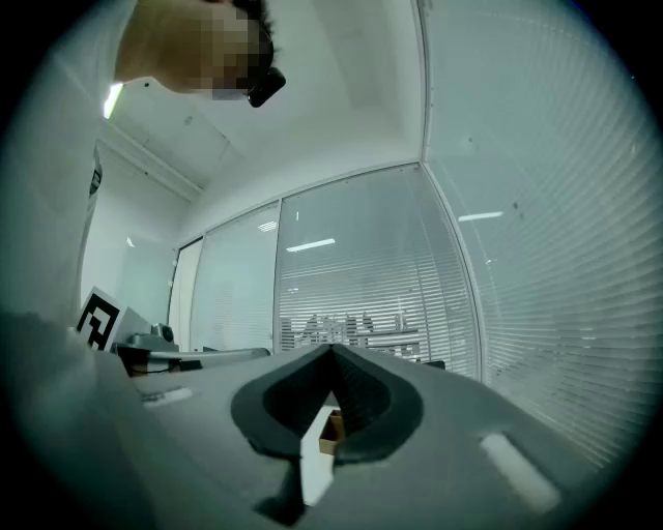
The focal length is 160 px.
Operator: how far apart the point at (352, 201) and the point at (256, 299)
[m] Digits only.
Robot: 1.030
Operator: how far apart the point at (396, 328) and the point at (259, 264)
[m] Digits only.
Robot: 1.072
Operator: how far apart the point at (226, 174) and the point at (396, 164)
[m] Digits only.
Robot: 2.494
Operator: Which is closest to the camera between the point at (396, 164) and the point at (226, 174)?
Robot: point at (396, 164)
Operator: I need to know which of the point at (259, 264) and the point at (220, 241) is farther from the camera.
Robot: point at (220, 241)
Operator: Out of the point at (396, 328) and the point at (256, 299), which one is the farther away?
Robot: point at (256, 299)
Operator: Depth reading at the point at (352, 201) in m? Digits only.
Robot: 1.109
